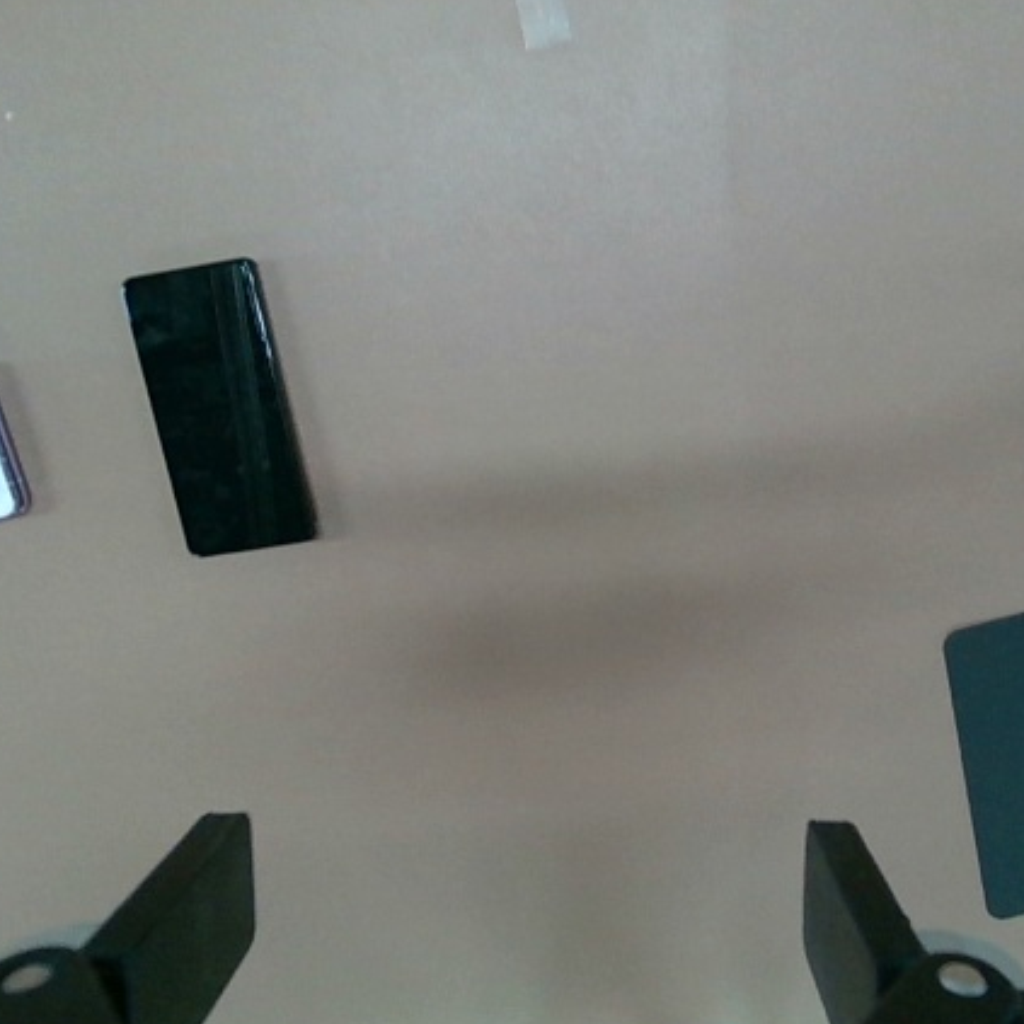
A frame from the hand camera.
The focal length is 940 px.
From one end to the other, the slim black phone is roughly 6.0 in.
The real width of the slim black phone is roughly 2.8 in.
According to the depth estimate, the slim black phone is 19.6 in from the camera.
